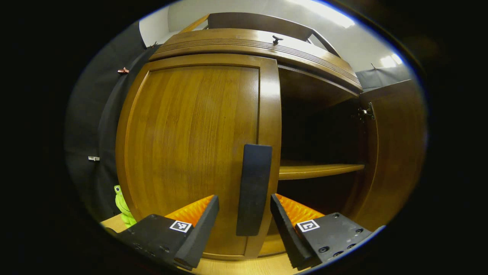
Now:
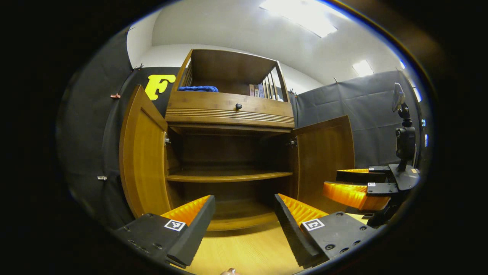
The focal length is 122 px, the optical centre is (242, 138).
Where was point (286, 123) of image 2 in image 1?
[352, 81]
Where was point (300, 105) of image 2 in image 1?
hidden
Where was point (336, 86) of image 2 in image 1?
[375, 72]
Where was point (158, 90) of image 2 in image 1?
hidden
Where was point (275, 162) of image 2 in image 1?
[331, 149]
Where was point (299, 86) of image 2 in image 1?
hidden
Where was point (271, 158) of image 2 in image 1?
[322, 144]
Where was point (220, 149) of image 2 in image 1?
hidden
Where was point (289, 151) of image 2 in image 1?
[358, 128]
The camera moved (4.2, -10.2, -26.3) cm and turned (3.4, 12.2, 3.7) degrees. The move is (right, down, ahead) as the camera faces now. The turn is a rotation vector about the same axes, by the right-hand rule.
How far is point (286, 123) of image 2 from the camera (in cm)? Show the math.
Same point in image 1: (352, 81)
Lens distortion: too large to triangulate
Depth ≈ 52.2 cm
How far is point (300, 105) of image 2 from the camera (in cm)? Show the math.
Same point in image 1: hidden, so can't triangulate
Depth ≈ 133.7 cm
